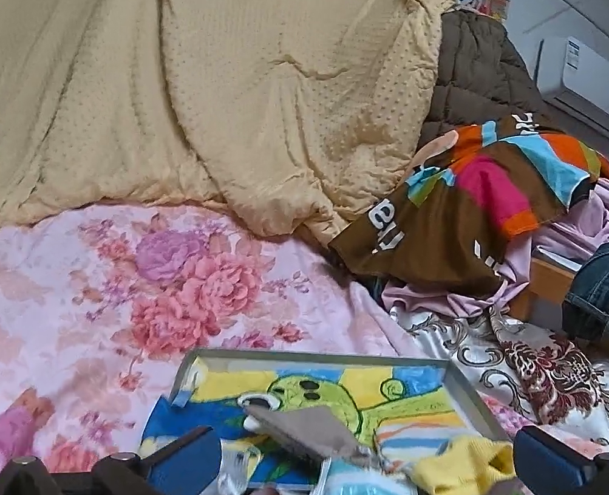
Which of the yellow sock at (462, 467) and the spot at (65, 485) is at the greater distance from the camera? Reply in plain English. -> the yellow sock at (462, 467)
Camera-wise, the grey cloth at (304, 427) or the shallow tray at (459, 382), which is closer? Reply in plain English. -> The grey cloth is closer to the camera.
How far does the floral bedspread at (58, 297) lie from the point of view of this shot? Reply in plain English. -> The depth is 599 mm.
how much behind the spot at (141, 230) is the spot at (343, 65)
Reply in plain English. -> The gap is 302 mm.
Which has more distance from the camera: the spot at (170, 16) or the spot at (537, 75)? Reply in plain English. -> The spot at (537, 75) is further.
